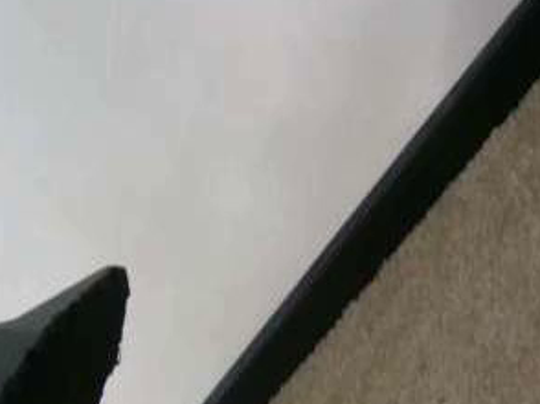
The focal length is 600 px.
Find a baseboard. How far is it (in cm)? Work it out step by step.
Position in the image: (331, 287)
Edges: (290, 293), (332, 326)
Size in the image = sqrt((332 - 290)^2 + (326 - 293)^2) = 53 px
True size ≈ 4.6 cm
Depth = focal length * true size / size in the image = 600 * 4.6 / 53 = 52.1 cm
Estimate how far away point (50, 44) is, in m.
0.351
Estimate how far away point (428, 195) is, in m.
0.480
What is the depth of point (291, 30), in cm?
39.1
